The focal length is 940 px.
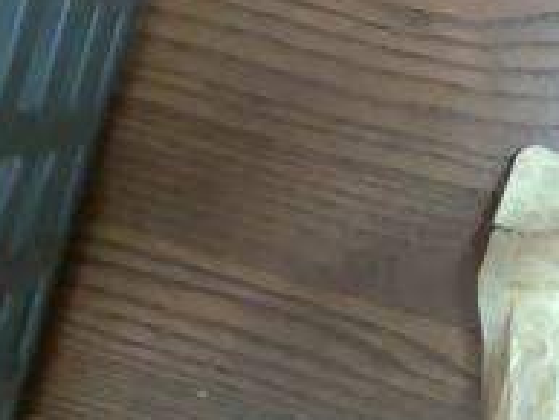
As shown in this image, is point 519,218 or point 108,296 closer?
point 519,218

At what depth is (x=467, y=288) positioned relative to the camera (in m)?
0.280

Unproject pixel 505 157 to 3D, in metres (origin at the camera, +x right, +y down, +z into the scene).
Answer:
(0.067, -0.015, 0.274)

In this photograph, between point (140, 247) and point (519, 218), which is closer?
point (519, 218)

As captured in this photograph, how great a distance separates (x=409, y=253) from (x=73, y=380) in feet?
0.377

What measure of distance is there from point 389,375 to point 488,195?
62 mm

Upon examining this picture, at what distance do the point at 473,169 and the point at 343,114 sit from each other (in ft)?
0.139

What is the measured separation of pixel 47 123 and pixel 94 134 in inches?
1.73

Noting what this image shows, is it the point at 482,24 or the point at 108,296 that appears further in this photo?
the point at 108,296

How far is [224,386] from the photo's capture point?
0.979ft

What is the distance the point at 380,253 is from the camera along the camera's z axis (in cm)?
28.4

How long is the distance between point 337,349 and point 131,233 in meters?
0.074

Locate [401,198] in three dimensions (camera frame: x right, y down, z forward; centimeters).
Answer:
(3.7, -0.4, 28.2)

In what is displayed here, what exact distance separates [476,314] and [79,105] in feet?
0.426

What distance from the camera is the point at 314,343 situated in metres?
0.291

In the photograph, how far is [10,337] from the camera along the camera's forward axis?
0.902 ft

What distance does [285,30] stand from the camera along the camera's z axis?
28.5 cm

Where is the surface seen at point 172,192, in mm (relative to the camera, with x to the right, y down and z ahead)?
(-33, -6, 297)

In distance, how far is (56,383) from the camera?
1.018ft

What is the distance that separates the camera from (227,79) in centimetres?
29.0

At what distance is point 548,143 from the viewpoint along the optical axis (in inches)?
10.67
